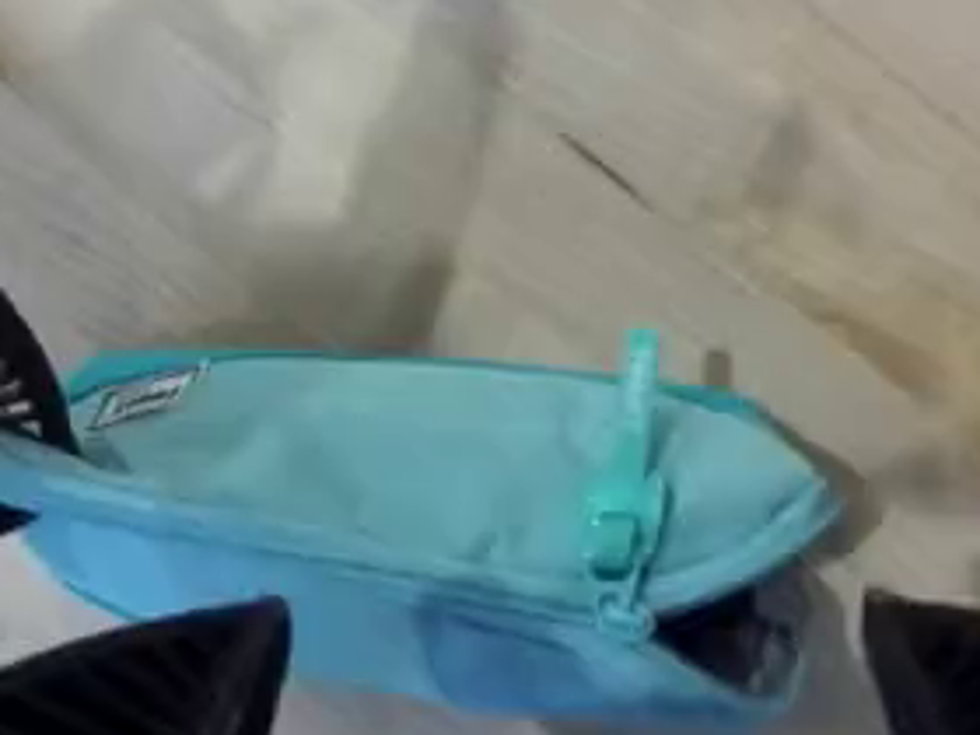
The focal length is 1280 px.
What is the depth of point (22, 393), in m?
0.313
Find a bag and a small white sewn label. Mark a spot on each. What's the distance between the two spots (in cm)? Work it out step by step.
Bag: pixel (526, 533), depth ≈ 28.6 cm
Small white sewn label: pixel (145, 397), depth ≈ 34.4 cm
Gap across the image ≈ 11.0 cm
Depth gap = 34.4 − 28.6 = 5.8 cm
Distance = √(gap across the image² + depth gap²) = √(11.0² + 5.8²) = 12.4 cm
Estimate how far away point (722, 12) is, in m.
0.348
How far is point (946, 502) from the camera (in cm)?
33.6
